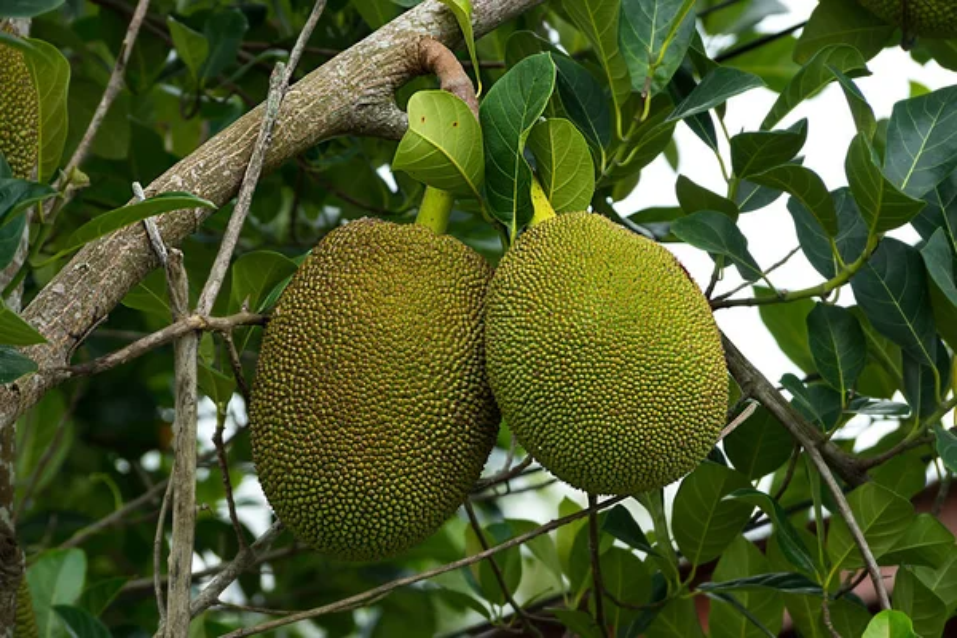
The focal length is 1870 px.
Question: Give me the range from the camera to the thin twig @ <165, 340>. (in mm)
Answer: 1447

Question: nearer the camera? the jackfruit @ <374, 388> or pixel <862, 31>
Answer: jackfruit @ <374, 388>

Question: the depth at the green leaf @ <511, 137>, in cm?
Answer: 160.7

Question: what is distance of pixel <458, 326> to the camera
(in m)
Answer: 1.561

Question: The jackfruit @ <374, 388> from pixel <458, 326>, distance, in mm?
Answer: 95

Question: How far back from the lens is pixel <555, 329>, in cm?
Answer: 149.4

